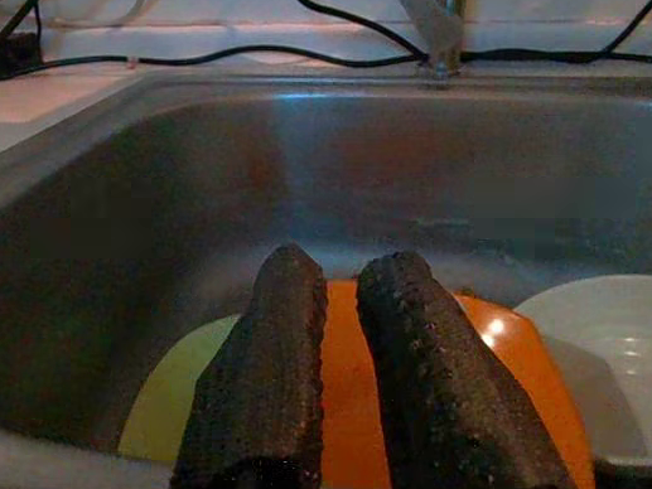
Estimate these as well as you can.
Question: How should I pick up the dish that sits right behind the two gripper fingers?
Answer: Grip it firmly by the rim and lift it slowly so it doesn't slip or knock the other dishes.

Question: Which is nearer to the camera, would you say: the spot at pixel [299, 29] or the faucet @ [447, 0]?
Answer: The faucet @ [447, 0]

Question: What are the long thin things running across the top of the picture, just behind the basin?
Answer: They are black cables.

Question: Using depth, how far is the faucet @ [447, 0] from the spot at pixel [110, 177]?
Answer: 30.4 centimeters

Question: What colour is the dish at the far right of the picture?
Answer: White.

Question: Which has the lower depth value, the spot at pixel [645, 246] or the spot at pixel [110, 177]?
Answer: The spot at pixel [110, 177]

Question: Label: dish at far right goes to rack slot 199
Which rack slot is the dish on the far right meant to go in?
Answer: Slot 199.

